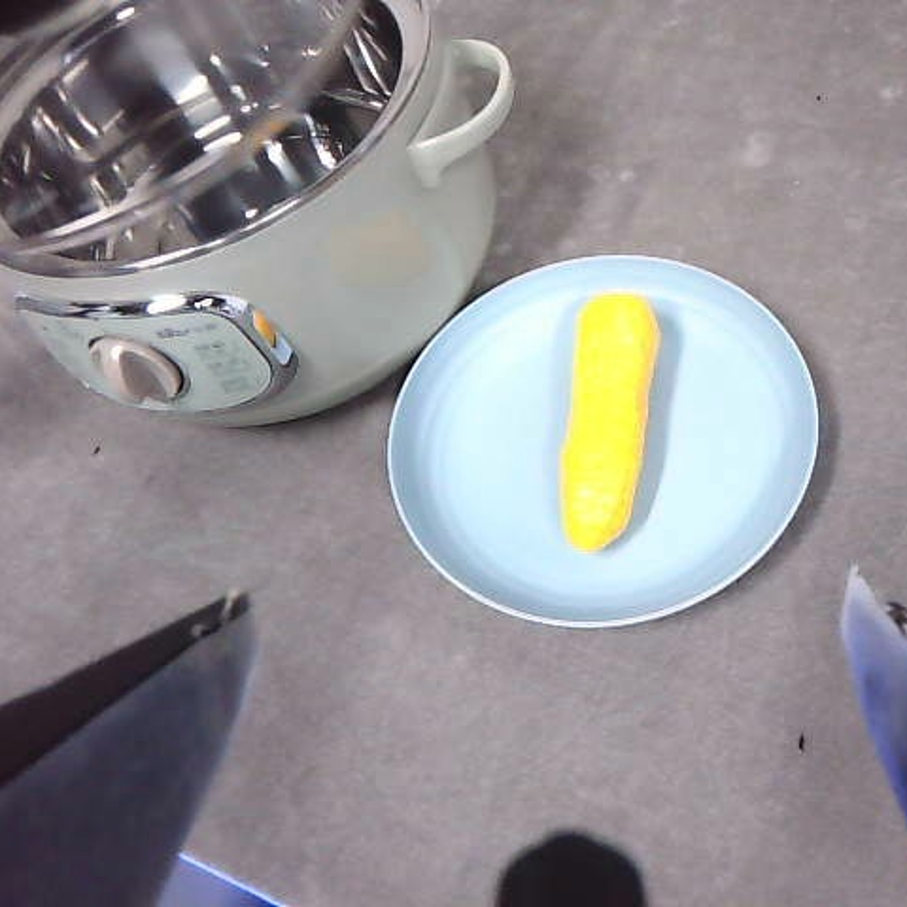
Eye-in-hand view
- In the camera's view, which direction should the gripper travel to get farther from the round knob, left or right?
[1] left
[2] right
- 2
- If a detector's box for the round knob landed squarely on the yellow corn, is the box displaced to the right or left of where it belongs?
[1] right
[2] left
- 1
